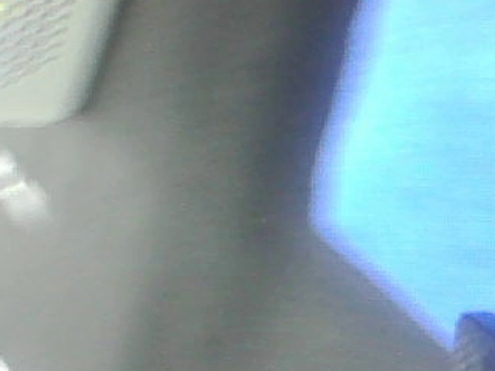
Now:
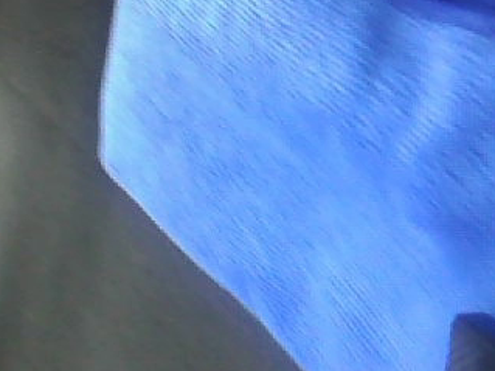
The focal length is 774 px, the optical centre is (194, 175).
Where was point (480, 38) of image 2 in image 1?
out of view
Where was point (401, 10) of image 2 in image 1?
out of view
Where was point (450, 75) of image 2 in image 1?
out of view
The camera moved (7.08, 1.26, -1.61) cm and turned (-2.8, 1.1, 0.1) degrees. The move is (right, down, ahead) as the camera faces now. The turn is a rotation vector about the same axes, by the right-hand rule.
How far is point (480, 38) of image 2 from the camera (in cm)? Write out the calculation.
Same point in image 1: out of view, so can't triangulate
Depth ≈ 15.5 cm
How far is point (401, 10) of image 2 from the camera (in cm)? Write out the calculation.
Same point in image 1: out of view, so can't triangulate
Depth ≈ 16.7 cm
